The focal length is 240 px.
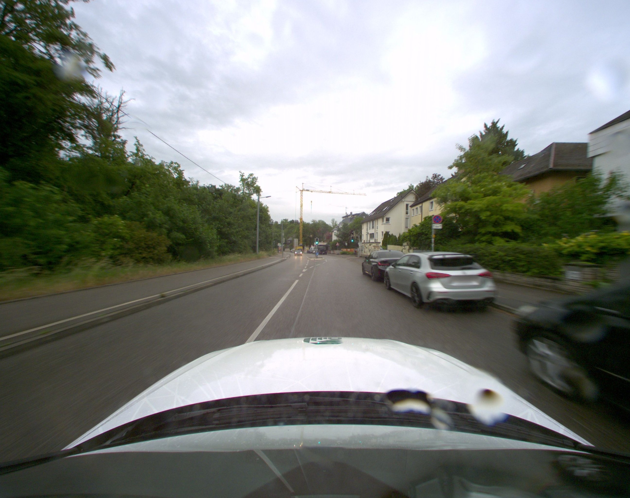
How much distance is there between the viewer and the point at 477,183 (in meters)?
14.1

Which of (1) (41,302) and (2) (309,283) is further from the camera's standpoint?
(2) (309,283)

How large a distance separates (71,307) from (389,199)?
5838 cm

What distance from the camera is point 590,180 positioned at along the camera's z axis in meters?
8.85

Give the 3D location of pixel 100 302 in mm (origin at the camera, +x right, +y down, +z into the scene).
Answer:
(-5698, 1411, 6120)

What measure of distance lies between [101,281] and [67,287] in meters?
1.36

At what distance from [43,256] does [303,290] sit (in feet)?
30.7

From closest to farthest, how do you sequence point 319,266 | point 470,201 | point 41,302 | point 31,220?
point 41,302 → point 31,220 → point 470,201 → point 319,266

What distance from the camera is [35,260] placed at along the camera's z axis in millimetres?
8280

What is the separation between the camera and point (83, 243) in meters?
9.47

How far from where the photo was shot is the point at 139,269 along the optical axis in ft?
35.2

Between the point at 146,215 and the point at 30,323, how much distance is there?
11870 mm

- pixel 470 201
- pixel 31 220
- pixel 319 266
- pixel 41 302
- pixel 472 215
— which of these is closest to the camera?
pixel 41 302

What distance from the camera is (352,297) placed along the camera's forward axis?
7.27 m

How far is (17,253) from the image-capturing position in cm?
725

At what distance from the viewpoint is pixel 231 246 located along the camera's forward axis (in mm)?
24368

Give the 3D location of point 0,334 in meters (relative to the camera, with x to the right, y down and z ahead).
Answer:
(-5.32, 1.43, 3.93)

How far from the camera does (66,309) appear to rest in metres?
5.43

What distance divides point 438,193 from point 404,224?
3261cm

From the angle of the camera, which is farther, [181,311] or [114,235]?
[114,235]

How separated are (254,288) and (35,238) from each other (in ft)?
25.3

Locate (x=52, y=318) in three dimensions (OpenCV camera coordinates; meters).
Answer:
(-5.41, 1.41, 4.78)
